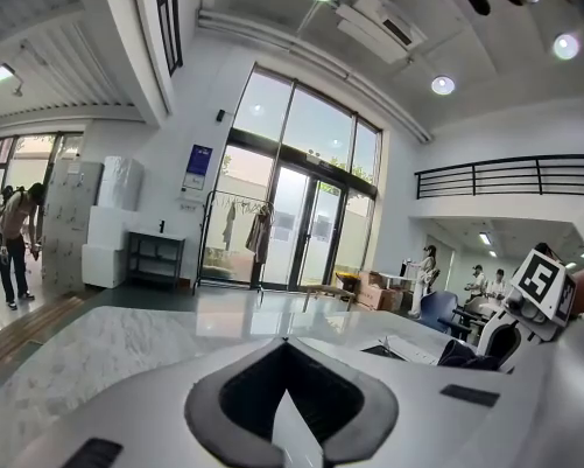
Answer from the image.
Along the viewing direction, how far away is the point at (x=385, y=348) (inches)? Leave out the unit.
10.4
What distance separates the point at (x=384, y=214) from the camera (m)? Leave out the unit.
3.804
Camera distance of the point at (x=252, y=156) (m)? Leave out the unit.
2.903
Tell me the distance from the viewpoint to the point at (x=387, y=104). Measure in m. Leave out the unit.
3.463
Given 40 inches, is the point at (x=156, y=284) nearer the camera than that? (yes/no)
no
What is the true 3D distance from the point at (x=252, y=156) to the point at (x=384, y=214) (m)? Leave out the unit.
3.034
